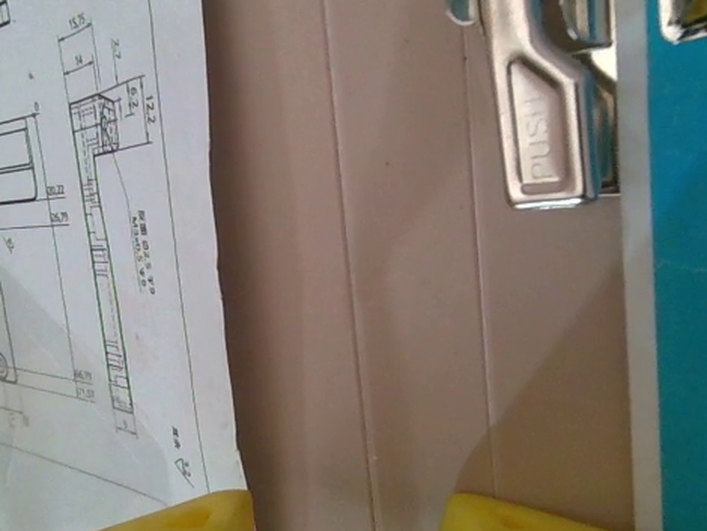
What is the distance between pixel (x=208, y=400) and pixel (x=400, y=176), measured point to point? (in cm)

5.6 centimeters.

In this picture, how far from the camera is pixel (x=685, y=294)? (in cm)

6.2 centimeters.

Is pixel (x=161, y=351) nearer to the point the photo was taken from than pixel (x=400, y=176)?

Nope.

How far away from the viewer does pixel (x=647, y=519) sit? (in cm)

6.8 centimeters.

